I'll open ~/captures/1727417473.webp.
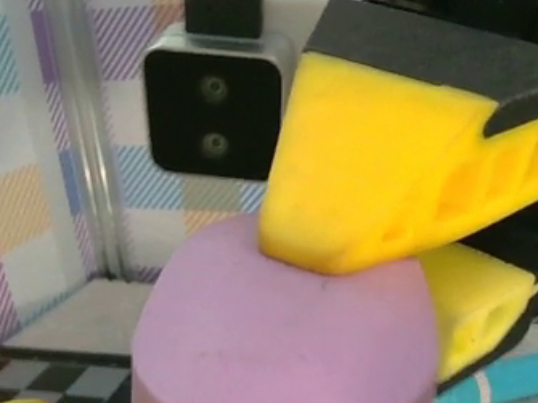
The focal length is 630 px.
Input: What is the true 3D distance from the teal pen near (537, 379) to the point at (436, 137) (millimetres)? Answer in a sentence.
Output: The 3D distance between the teal pen near (537, 379) and the point at (436, 137) comes to 484 mm.
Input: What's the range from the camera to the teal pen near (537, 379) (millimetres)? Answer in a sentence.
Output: Along the camera's viewing axis, the teal pen near (537, 379) is 505 mm out.
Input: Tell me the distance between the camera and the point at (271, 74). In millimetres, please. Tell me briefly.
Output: The point at (271, 74) sits 173 mm from the camera.
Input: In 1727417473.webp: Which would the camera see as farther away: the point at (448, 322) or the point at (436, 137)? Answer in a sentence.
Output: Between the point at (436, 137) and the point at (448, 322), the one that lies farther from the camera is the point at (448, 322).
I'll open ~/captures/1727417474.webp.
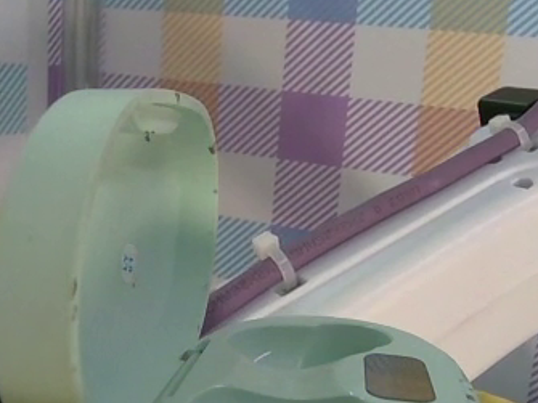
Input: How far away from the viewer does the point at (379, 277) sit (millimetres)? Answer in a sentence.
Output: The distance from the camera to the point at (379, 277) is 171 mm.
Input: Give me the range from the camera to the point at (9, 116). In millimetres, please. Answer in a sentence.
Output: Looking through the camera, the point at (9, 116) is about 811 mm away.
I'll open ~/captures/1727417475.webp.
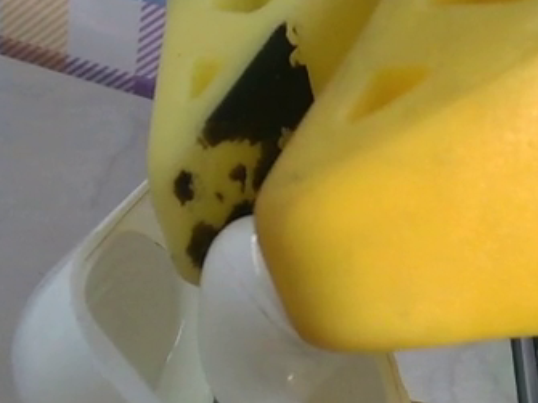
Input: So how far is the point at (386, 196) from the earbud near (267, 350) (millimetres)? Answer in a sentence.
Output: The distance separating the point at (386, 196) and the earbud near (267, 350) is roughly 19 mm.
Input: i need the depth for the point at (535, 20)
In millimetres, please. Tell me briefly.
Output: The camera depth at the point at (535, 20) is 40 mm.
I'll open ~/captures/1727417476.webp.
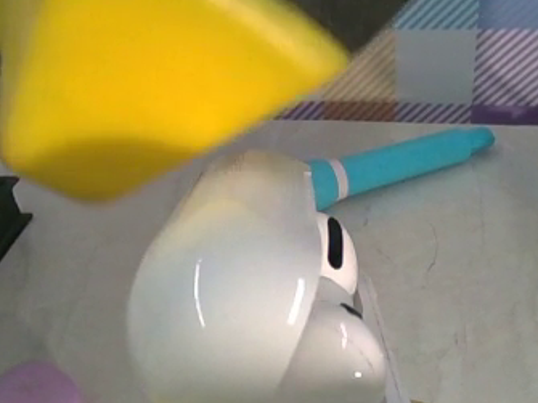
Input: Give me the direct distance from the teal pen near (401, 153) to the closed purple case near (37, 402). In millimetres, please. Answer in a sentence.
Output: The vector from the teal pen near (401, 153) to the closed purple case near (37, 402) has a length of 347 mm.
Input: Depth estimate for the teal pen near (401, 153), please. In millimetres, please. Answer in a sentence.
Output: Looking through the camera, the teal pen near (401, 153) is about 552 mm away.
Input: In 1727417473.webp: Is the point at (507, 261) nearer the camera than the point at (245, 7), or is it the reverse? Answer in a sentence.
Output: Of the point at (507, 261) and the point at (245, 7), the camera is closer to the point at (507, 261).
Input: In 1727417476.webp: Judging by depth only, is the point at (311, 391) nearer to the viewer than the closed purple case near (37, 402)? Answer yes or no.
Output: Yes
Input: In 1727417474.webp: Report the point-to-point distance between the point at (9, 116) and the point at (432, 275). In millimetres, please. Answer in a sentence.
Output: The point at (9, 116) and the point at (432, 275) sit about 749 mm from each other.
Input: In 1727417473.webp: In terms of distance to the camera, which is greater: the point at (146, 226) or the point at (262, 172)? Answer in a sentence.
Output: Comparing the point at (262, 172) and the point at (146, 226), the more distant object is the point at (146, 226).
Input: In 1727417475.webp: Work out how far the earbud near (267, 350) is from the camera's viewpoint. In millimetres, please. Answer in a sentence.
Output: Relative to the camera, the earbud near (267, 350) sits at a depth of 53 mm.
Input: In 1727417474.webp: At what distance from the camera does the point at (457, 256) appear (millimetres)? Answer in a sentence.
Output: The camera's distance to the point at (457, 256) comes out to 175 mm.
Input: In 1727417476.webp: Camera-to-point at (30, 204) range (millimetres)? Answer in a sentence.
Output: Judging by eye, the point at (30, 204) is 602 mm from the camera.
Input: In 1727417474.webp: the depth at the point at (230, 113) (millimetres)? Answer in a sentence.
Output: Along the camera's viewing axis, the point at (230, 113) is 841 mm out.
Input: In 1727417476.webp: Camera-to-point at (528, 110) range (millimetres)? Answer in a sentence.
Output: Measured from the camera, the point at (528, 110) is 698 mm away.
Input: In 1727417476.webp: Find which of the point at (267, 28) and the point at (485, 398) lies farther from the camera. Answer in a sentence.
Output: Between the point at (267, 28) and the point at (485, 398), the more distant from the lens is the point at (485, 398).
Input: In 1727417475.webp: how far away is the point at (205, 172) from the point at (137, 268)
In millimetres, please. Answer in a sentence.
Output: distance from the point at (137, 268) to the point at (205, 172) is roughly 16 mm
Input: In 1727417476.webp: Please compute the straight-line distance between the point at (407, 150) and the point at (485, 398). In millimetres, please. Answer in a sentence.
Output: The actual distance between the point at (407, 150) and the point at (485, 398) is close to 252 mm.
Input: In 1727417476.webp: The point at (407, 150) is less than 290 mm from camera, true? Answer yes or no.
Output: No
